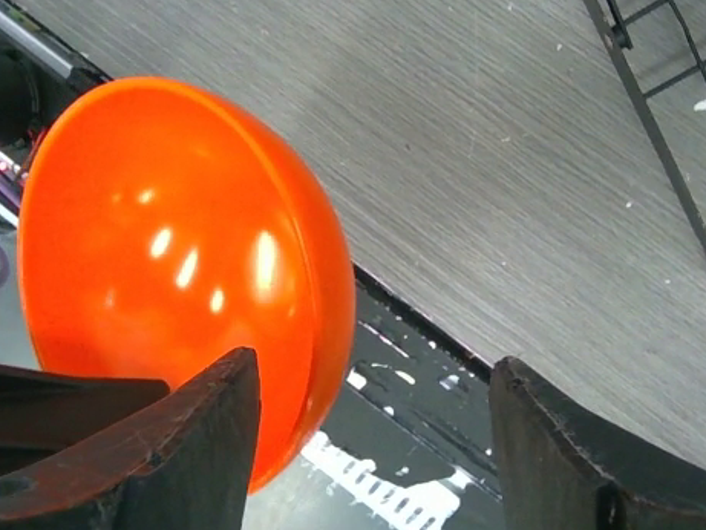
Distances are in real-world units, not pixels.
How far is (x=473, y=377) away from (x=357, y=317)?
8.4 cm

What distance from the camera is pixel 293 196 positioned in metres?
0.15

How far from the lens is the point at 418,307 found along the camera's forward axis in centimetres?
41.6

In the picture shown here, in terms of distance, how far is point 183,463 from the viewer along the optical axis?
0.295ft

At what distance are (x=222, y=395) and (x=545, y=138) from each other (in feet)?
1.00

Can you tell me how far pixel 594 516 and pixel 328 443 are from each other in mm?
399

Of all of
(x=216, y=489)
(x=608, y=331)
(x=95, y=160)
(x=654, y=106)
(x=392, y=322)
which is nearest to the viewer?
(x=216, y=489)

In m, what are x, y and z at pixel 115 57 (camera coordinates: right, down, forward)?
(-0.153, -0.134, 0.440)

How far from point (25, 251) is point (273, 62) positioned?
0.25m

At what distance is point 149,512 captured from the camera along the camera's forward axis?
7.6 centimetres

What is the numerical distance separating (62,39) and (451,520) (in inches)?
16.26

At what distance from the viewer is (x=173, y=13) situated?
42.1cm

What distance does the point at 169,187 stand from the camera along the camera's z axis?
19.1 centimetres

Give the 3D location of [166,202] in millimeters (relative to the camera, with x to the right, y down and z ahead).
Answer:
(-53, -18, 194)

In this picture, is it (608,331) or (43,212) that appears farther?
(608,331)

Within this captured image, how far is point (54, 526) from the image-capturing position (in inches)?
2.18

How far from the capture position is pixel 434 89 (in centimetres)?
38.4

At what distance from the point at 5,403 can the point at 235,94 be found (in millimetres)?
277

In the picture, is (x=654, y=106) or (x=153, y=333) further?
(x=654, y=106)

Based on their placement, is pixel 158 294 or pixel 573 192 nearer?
pixel 158 294

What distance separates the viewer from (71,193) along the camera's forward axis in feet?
0.63

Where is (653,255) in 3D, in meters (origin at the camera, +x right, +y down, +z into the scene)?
(0.171, -0.006, 0.368)

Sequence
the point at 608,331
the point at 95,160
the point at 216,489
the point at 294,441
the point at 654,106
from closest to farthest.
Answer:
the point at 216,489, the point at 294,441, the point at 95,160, the point at 654,106, the point at 608,331
